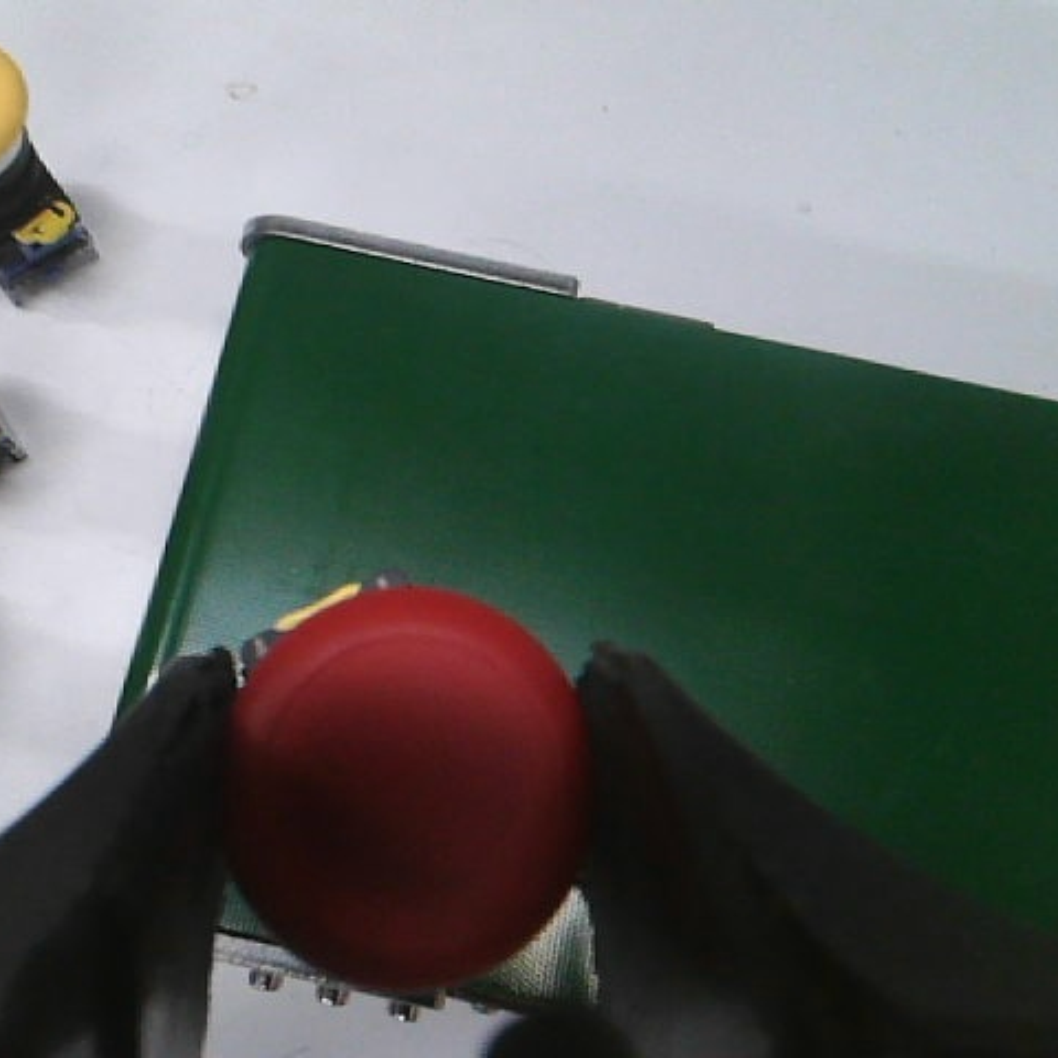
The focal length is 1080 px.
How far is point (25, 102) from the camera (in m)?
0.260
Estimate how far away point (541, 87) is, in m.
0.350
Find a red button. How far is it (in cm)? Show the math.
Location: (413, 785)
Opposite edges: (405, 585), (405, 995)
Size in the image = 995 − 585 = 410 px
Physical size ≈ 4.0 cm
Distance from the camera = focal length × physical size / size in the image = 1080 × 4.0 / 410 = 10.5 cm
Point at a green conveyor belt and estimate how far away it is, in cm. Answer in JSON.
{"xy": [686, 552], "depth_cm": 24.0}
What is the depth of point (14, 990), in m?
0.062
